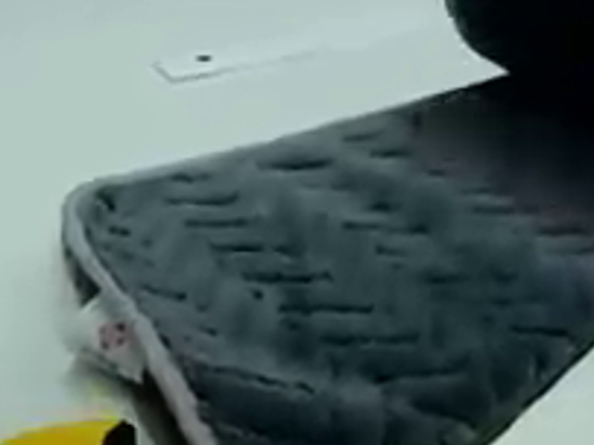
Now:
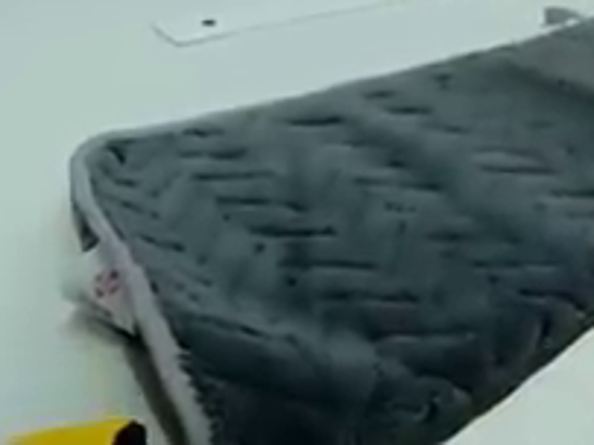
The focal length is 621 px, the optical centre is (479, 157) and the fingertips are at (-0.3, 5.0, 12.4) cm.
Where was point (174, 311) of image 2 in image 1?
[187, 363]
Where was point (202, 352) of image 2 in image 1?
[220, 402]
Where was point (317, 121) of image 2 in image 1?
[302, 165]
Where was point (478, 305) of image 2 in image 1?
[474, 344]
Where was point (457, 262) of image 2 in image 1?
[451, 301]
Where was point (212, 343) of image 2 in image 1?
[228, 393]
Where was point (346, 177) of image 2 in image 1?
[335, 221]
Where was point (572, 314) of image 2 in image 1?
[564, 348]
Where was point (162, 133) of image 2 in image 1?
[150, 179]
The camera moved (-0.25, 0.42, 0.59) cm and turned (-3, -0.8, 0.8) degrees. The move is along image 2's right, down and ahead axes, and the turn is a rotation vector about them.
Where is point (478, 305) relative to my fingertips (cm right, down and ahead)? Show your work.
In image 1: (474, 344)
Lens distortion: small
Corrected for the turn = (474, 344) rotated by (3, 0.8, -0.8) degrees = (485, 309)
Shift in x = 485 - 478 = 7 px, too small to triangulate
Depth ≈ 17.9 cm
Right of the camera = (x - centre x) × depth / focal length = (478 - 479) × 17.9 / 621 = 0.0 cm
Down from the camera = (y - centre y) × depth / focal length = (305 - 157) × 17.9 / 621 = 4.3 cm
Offset = (right, down, depth) - fingertips = (0.0, 4.3, 17.9) - (-0.3, 5.0, 12.4) = (0.3, -0.7, 5.5) cm
Would the fingertips close on that exact spot? no
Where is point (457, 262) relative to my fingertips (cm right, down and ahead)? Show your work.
In image 1: (451, 301)
Lens distortion: small
Corrected for the turn = (451, 301) rotated by (3, 0.8, -0.8) degrees = (462, 267)
Shift in x = 462 - 457 = 5 px, too small to triangulate
Depth ≈ 19.5 cm
Right of the camera = (x - centre x) × depth / focal length = (457 - 479) × 19.5 / 621 = -0.7 cm
Down from the camera = (y - centre y) × depth / focal length = (262 - 157) × 19.5 / 621 = 3.3 cm
Offset = (right, down, depth) - fingertips = (-0.7, 3.3, 19.5) - (-0.3, 5.0, 12.4) = (-0.4, -1.7, 7.1) cm
Would the fingertips close on that exact spot? no
